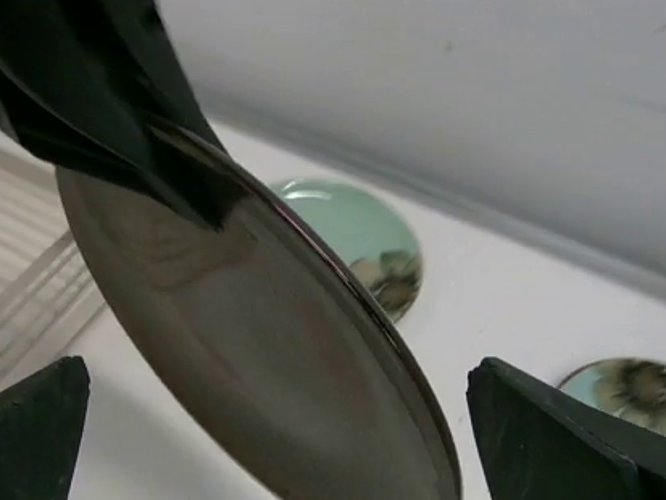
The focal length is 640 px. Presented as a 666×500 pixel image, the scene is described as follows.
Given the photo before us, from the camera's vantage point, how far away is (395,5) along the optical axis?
636mm

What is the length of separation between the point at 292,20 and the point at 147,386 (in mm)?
417

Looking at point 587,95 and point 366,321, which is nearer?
point 366,321

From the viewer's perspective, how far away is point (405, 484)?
237mm

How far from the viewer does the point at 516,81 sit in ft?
2.084

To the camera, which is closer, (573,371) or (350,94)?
(573,371)

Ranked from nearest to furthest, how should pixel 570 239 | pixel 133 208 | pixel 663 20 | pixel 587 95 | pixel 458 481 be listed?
pixel 458 481 < pixel 133 208 < pixel 663 20 < pixel 587 95 < pixel 570 239

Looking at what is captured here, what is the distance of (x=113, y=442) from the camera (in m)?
0.467

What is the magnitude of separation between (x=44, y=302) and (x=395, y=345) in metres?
0.423

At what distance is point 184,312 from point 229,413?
0.206ft

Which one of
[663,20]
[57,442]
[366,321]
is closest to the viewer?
[57,442]

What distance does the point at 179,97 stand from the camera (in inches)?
8.15

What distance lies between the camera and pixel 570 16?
581 millimetres

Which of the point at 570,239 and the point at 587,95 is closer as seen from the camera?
the point at 587,95

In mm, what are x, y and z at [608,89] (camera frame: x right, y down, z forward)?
(252, -147, 606)

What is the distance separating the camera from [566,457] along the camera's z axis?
0.327 feet

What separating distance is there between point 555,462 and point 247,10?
681mm

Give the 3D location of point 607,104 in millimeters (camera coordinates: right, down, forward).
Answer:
(255, -136, 615)

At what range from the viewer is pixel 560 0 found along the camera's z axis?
57.6cm

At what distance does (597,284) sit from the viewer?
0.636 meters

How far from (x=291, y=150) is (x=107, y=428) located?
0.368m

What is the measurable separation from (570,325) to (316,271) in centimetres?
46.0

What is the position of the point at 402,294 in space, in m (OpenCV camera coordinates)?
(0.062, 0.041, 0.583)
